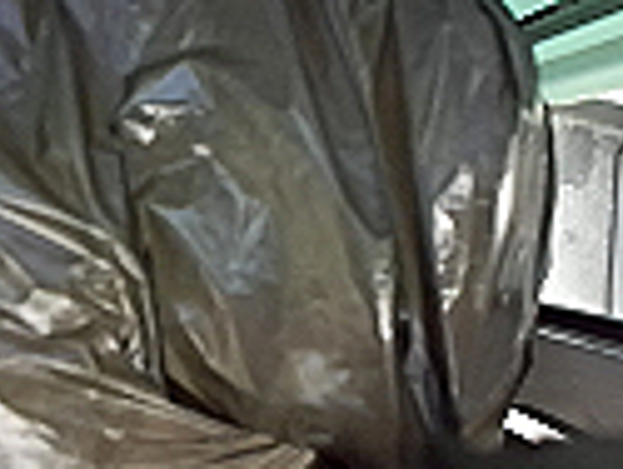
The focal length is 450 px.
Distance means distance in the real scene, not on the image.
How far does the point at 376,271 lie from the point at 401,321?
0.017 m

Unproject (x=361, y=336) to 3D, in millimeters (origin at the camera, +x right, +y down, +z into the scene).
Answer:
(14, 29, 131)

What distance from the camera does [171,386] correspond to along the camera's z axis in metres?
0.142

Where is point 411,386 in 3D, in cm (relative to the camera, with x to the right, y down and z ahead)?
(2.9, 4.5, 13.4)

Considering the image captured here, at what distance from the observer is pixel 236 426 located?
14.0 centimetres

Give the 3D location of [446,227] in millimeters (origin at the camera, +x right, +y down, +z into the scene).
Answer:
(40, -2, 138)

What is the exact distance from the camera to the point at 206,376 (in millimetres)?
140

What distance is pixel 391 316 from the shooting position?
13.1cm

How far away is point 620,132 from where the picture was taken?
3.677ft

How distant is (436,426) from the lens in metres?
0.137

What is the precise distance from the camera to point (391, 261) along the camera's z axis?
131mm

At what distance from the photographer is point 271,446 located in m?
0.135

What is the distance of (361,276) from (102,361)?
8.3 cm

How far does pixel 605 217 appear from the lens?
1.123 m
